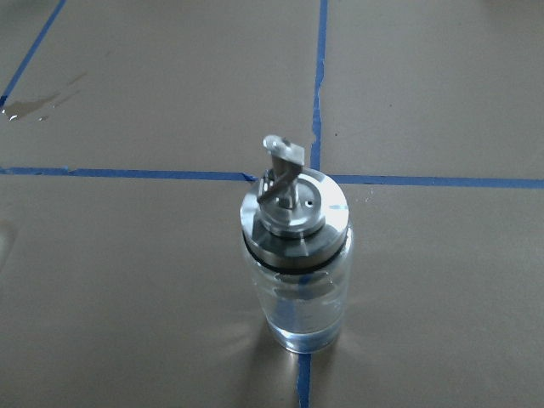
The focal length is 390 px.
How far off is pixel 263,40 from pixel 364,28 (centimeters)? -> 13.0 centimeters
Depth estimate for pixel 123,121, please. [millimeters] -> 457 millimeters
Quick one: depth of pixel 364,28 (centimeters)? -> 50.7 centimeters
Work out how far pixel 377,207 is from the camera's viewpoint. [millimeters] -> 369 millimeters
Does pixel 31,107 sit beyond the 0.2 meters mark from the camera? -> yes
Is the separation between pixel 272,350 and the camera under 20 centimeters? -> no
